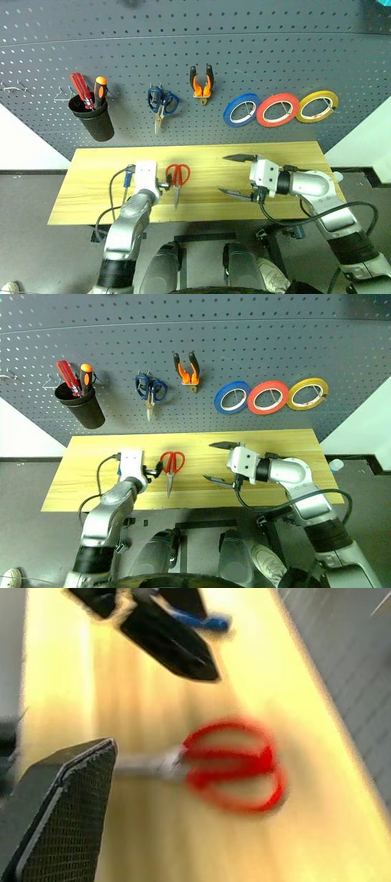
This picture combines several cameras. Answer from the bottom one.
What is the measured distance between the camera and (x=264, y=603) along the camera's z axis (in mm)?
523

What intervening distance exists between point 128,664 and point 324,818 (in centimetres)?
22.0

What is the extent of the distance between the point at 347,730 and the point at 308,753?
66 mm

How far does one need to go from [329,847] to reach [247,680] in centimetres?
17.9

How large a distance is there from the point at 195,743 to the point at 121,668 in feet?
0.328

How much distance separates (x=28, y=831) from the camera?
0.065m

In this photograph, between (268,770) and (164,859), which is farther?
(268,770)

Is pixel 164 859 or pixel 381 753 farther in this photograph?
pixel 381 753

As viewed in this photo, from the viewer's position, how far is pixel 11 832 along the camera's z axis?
65 mm

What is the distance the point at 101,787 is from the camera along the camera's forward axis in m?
0.095

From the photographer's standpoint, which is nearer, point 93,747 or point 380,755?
point 93,747

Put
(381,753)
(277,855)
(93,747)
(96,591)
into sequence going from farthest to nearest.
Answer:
1. (381,753)
2. (277,855)
3. (96,591)
4. (93,747)

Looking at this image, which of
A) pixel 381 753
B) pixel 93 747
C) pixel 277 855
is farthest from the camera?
pixel 381 753

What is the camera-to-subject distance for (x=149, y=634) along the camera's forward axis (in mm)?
259

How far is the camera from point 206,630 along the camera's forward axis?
1.489ft

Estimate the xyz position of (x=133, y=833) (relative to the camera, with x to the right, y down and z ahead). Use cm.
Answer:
(-4.2, 6.7, 29.8)

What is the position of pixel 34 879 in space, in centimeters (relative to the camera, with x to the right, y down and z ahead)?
(-2.3, 2.1, 6.3)

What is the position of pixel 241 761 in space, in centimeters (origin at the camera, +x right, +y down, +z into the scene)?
(3.9, 2.2, 35.5)

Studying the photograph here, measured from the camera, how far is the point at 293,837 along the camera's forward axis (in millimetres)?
326

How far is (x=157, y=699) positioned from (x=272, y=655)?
0.151m

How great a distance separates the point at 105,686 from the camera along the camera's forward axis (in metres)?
0.374

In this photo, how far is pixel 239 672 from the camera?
427 millimetres

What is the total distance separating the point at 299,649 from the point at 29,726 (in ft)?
0.994
